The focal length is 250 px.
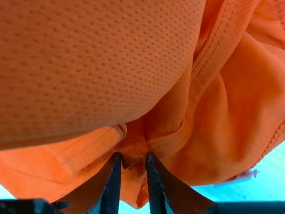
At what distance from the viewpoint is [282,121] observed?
12.5cm

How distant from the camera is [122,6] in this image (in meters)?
0.073

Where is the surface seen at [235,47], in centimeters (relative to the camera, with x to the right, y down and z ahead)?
(4.7, -3.0, 12.8)

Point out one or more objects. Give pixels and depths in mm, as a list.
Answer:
- orange cloth (87, 49): 70 mm

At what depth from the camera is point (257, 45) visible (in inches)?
5.06

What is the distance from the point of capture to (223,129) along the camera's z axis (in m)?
0.138

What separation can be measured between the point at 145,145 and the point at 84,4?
0.096 metres

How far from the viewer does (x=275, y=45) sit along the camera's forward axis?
13.6 cm

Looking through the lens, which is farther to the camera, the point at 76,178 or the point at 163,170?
the point at 76,178

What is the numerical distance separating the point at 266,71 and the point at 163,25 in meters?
0.067

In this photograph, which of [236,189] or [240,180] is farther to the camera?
[236,189]

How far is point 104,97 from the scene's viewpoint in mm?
82

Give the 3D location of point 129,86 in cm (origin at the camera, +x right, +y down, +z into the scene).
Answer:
(-0.5, -0.7, 8.8)

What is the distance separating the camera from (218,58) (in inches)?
5.11

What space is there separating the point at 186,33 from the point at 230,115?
0.061 m

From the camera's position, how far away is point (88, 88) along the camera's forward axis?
0.076m

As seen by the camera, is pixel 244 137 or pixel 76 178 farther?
pixel 76 178
